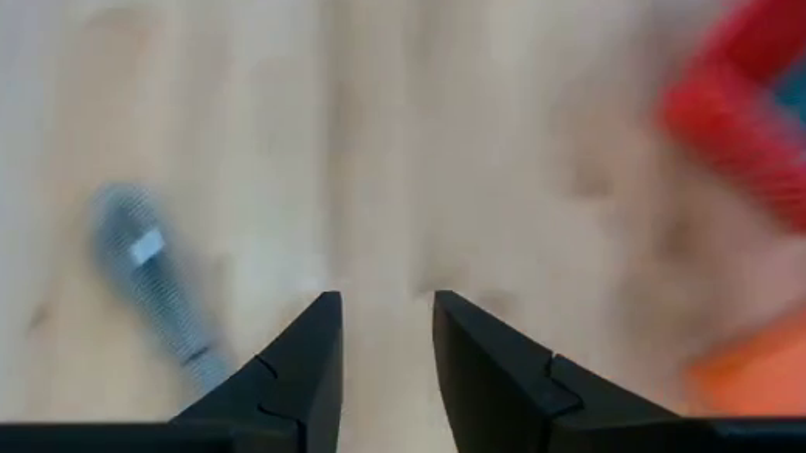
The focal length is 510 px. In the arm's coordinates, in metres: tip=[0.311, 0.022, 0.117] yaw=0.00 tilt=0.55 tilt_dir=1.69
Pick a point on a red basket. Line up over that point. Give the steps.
Red basket: at (744, 134)
Where the gripper would land: (393, 323)
Error right in the image: about 0.138 m
Error up in the image: about 0.071 m
Image right, in the arm's axes = (cos(yaw), sin(yaw)) = (cos(0.00), sin(0.00)) = (1.000, 0.000)
Image up, in the arm's axes = (-sin(yaw), cos(yaw)) = (0.000, 1.000)
Move = error right * image right + error up * image up = 0.138 * (1.000, 0.000) + 0.071 * (0.000, 1.000) = (0.138, 0.071) m
Goal = tip + move = (0.311, 0.022) + (0.138, 0.071) = (0.449, 0.093) m
Distance to move = sqrt(0.138^2 + 0.071^2) = 0.155 m
Lined up to begin with (within 0.02 m)? 0.155 >= 0.02, so no
